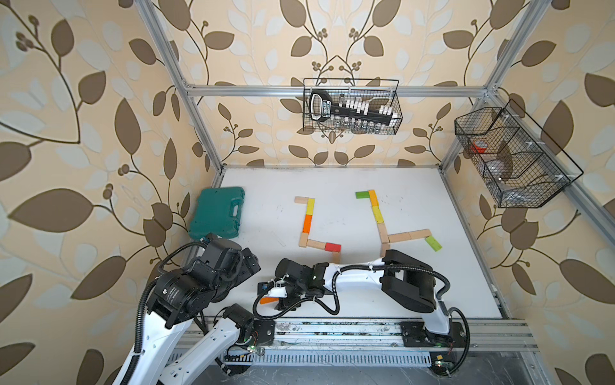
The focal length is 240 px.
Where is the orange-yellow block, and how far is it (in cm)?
(373, 194), 110.1 cm
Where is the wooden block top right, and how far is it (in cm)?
(398, 237), 96.6 cm
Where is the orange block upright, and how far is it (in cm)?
(306, 227), 99.8 cm
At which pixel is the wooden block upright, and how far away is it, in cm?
(421, 234), 97.8 cm
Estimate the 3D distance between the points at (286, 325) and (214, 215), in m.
0.522
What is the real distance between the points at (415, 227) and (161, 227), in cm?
97.9
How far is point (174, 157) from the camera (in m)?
0.912
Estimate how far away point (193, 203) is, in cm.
102.9
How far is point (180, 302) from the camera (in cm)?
38.7
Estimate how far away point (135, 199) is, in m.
0.709
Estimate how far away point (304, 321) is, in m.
0.785
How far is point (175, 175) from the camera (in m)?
0.904
